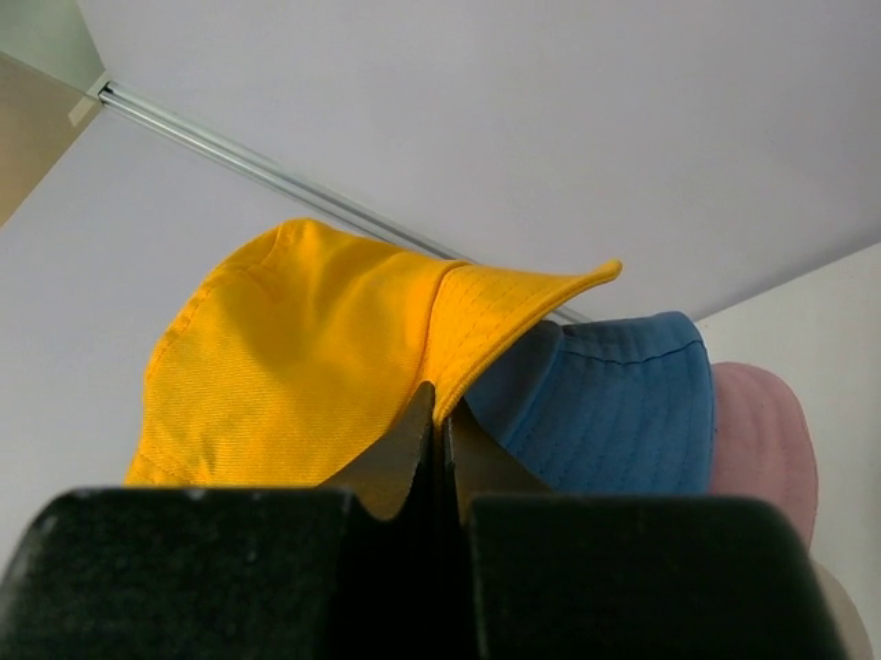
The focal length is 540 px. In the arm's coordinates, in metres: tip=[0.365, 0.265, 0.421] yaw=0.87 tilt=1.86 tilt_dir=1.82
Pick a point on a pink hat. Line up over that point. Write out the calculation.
Pink hat: pixel (763, 453)
Spot straight below the gripper: (589, 465)
Offset right in the picture: about 0.023 m
Offset up in the picture: about 0.019 m
Picture right, in the arm's axes = (cos(yaw), sin(yaw)) = (cos(0.87), sin(0.87)) = (0.645, 0.764)
Picture up, in the arm's axes = (-sin(yaw), cos(yaw)) = (-0.764, 0.645)
Move = offset right * picture right + offset up * picture up = 0.023 * (0.645, 0.764) + 0.019 * (-0.764, 0.645) = (0.000, 0.030) m
New position = tip + move = (0.365, 0.265) + (0.000, 0.030) = (0.365, 0.295) m
Length of the move = sqrt(0.000^2 + 0.030^2) = 0.030 m
Lined up before the move (within 0.02 m)? 0.030 >= 0.02, so no
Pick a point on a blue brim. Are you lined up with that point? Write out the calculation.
Blue brim: pixel (600, 406)
Spot straight below the gripper: (589, 465)
Offset right in the picture: about 0.014 m
Offset up in the picture: about 0.013 m
Picture right, in the arm's axes = (cos(yaw), sin(yaw)) = (cos(0.87), sin(0.87)) = (0.645, 0.764)
Picture up, in the arm's axes = (-sin(yaw), cos(yaw)) = (-0.764, 0.645)
Move = offset right * picture right + offset up * picture up = 0.014 * (0.645, 0.764) + 0.013 * (-0.764, 0.645) = (-0.001, 0.019) m
New position = tip + move = (0.365, 0.265) + (-0.001, 0.019) = (0.364, 0.284) m
Length of the move = sqrt((-0.001)^2 + 0.019^2) = 0.019 m
Lined up (within 0.02 m)? 0.019 < 0.02, so yes
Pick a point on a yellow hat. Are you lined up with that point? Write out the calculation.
Yellow hat: pixel (298, 351)
Spot straight below the gripper: (589, 465)
Offset right in the picture: about -0.021 m
Offset up in the picture: about 0.041 m
Picture right, in the arm's axes = (cos(yaw), sin(yaw)) = (cos(0.87), sin(0.87)) = (0.645, 0.764)
Picture up, in the arm's axes = (-sin(yaw), cos(yaw)) = (-0.764, 0.645)
Move = offset right * picture right + offset up * picture up = -0.021 * (0.645, 0.764) + 0.041 * (-0.764, 0.645) = (-0.045, 0.010) m
New position = tip + move = (0.365, 0.265) + (-0.045, 0.010) = (0.320, 0.275) m
Length of the move = sqrt((-0.045)^2 + 0.010^2) = 0.046 m
Lined up (within 0.02 m)? 0.046 >= 0.02, so no
